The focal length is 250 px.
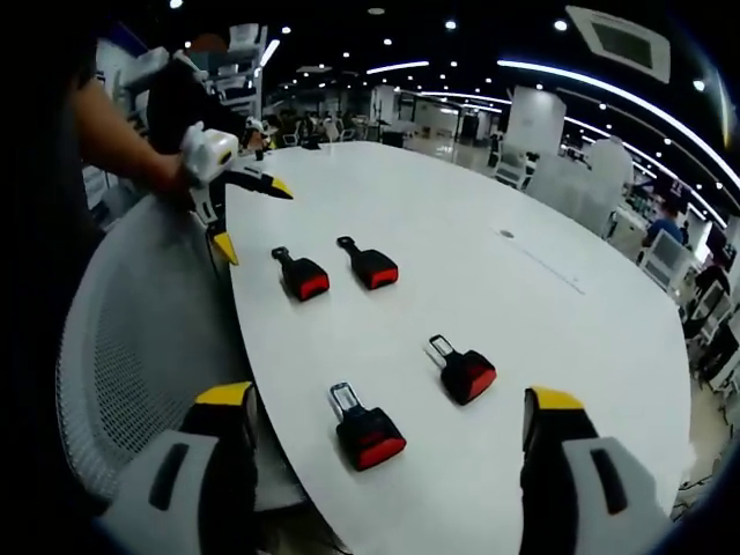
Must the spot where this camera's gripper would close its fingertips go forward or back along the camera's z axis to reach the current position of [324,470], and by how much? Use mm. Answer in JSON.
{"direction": "forward", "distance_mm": 41}

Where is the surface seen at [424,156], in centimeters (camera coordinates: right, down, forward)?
(29.0, -78.1, 134.7)

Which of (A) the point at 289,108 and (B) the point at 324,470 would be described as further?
(A) the point at 289,108

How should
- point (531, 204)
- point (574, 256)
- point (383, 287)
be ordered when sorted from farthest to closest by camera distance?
point (531, 204) > point (574, 256) > point (383, 287)

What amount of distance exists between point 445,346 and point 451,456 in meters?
0.13

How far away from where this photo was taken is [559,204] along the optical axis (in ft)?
2.96

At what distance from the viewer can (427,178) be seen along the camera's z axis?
0.90m

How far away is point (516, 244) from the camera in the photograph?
1.722 ft

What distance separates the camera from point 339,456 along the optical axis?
0.587 ft

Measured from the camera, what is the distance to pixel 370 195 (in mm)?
675

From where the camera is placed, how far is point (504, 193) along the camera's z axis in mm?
903

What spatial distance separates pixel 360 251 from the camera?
41.7 cm

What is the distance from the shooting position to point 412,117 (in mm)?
4949

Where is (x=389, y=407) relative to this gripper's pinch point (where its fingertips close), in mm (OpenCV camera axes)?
(7, 62, 96)

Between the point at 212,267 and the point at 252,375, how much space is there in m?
0.22

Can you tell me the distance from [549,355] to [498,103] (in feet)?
20.32

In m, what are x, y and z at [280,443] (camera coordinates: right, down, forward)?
(-0.091, 0.150, 0.180)

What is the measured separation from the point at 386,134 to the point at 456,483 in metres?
5.62

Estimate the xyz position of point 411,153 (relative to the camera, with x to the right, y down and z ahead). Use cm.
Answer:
(21.2, -82.9, 139.4)

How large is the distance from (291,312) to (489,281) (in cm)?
32.2

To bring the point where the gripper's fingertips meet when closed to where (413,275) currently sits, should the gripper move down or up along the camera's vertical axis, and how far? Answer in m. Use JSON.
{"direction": "up", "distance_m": 0.074}

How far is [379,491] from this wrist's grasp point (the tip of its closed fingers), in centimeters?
12.1

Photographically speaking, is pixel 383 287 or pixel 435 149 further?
pixel 435 149

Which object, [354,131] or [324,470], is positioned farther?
[354,131]

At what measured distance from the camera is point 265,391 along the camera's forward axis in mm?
220

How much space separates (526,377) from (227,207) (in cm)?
79.2

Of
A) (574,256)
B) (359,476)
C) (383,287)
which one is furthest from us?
(574,256)
